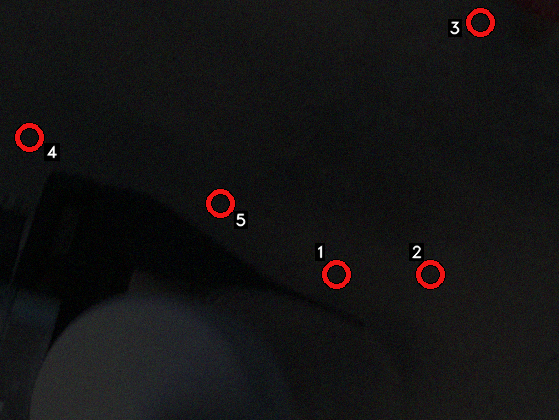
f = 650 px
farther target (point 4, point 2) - Point 4
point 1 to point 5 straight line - 6.7 centimetres
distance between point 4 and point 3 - 23.8 centimetres
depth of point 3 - 31.8 centimetres
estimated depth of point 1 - 30.2 centimetres
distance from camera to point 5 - 32.2 centimetres
